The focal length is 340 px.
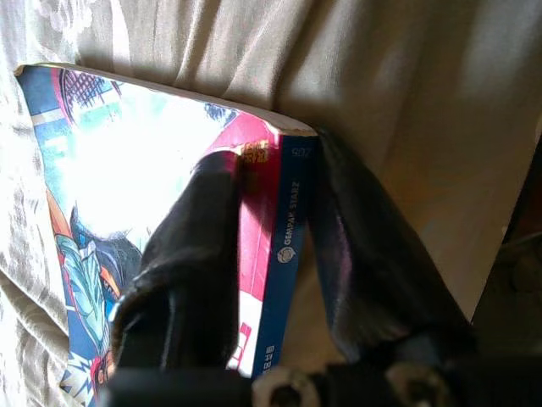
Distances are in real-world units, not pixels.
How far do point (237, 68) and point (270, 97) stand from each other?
0.019 m

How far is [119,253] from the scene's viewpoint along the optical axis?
0.553 ft

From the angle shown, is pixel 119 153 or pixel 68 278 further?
pixel 68 278

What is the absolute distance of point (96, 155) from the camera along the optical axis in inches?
6.79

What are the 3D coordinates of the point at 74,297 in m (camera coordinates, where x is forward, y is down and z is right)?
(0.233, 0.067, -0.132)

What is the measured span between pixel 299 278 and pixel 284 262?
0.043ft

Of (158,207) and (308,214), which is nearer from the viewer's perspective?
(308,214)

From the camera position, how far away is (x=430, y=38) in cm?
8.0

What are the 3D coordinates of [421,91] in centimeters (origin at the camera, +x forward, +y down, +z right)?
(8.5, -2.8, 3.9)

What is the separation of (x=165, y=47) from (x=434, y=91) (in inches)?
3.83

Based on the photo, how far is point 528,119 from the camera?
0.084m

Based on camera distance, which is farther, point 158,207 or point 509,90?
point 158,207

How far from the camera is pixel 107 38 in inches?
5.98

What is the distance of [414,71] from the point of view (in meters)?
0.083

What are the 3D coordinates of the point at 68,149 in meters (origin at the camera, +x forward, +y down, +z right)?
(0.196, -0.029, -0.115)

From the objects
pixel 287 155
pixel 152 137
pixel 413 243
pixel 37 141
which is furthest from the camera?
pixel 37 141

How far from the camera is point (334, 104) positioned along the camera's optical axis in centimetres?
8.8

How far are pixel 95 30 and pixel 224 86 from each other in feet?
0.293

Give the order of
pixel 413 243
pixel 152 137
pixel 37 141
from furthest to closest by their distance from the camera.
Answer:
pixel 37 141 → pixel 152 137 → pixel 413 243

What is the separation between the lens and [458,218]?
96 millimetres

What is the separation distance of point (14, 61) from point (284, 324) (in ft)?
0.742

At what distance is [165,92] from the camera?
0.129 m
